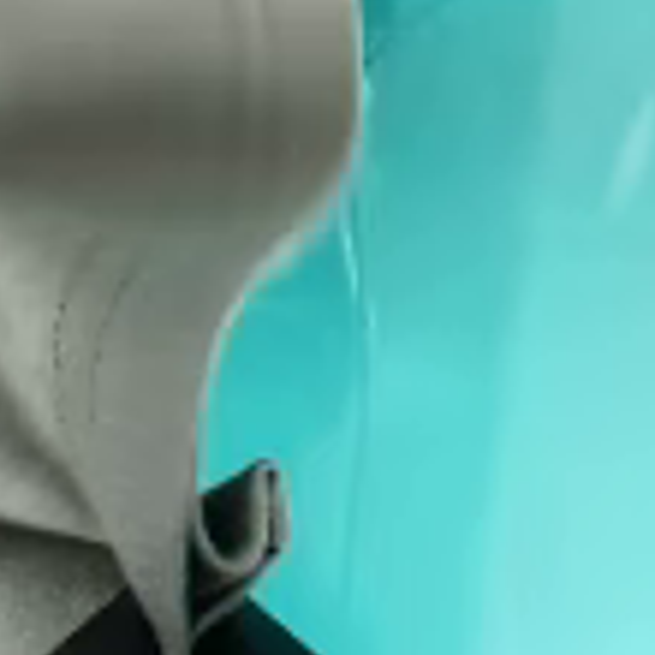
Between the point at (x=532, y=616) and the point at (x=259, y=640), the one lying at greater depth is the point at (x=532, y=616).
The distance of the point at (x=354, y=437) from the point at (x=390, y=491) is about 1.5 cm.
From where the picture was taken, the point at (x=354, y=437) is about 26.5 cm away.
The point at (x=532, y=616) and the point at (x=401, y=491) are 4.3 cm apart.
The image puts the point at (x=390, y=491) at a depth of 27.2 cm.
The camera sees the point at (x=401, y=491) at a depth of 27.2 cm.
